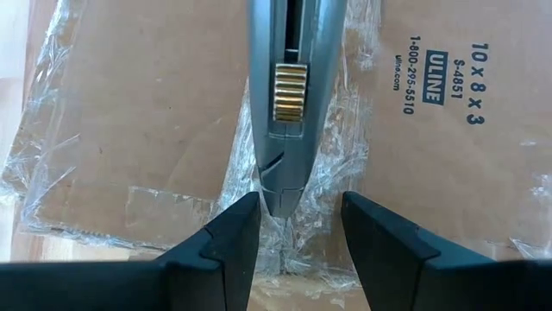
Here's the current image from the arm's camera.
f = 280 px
- what correction lines the end effector up with the grey utility knife at (285, 95)? horizontal and vertical
[inches] No need to be exact.
- 0 inches left, 2 inches up.
- I'd like the distance from the camera to the grey utility knife at (285, 95). [inches] No need to be exact.
- 3 inches.
